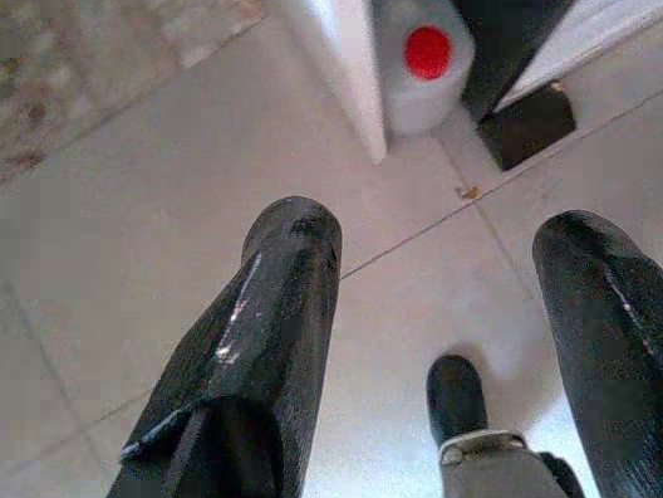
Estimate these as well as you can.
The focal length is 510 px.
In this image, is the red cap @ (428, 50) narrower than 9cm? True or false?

True.

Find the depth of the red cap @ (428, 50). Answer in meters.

0.443m.

